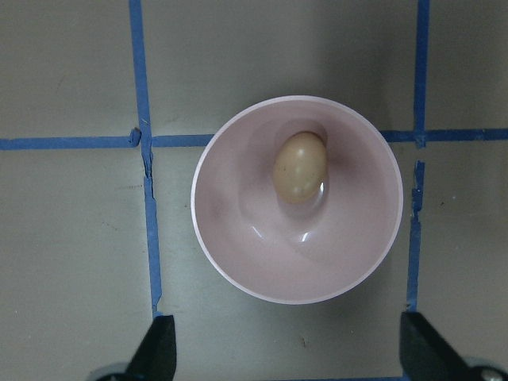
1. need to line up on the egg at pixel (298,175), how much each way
Right by 2.0 centimeters, up by 5.7 centimeters
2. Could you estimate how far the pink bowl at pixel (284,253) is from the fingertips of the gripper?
15.6 centimeters
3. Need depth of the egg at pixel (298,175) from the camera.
28.3 centimeters
